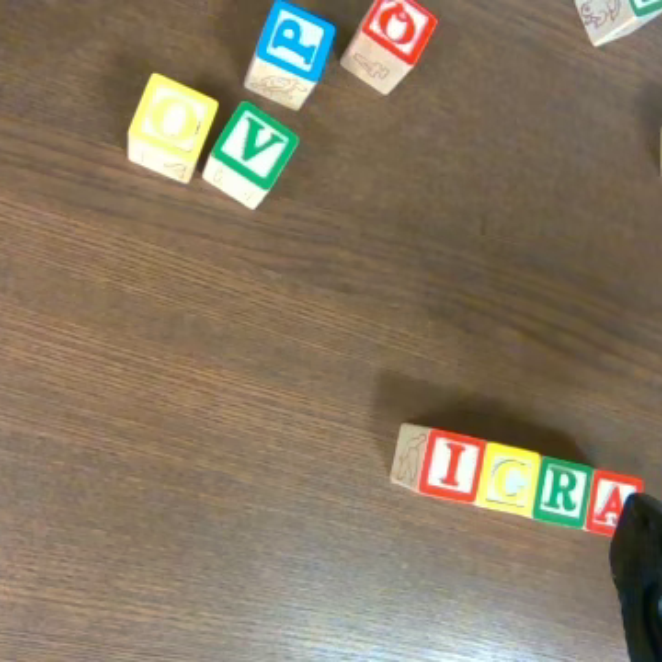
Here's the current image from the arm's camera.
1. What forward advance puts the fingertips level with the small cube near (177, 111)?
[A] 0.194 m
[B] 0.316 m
A
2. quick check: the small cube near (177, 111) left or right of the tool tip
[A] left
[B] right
A
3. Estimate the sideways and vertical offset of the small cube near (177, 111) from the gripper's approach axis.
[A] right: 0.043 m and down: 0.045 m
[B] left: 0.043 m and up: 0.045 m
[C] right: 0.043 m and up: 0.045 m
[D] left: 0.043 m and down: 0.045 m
B
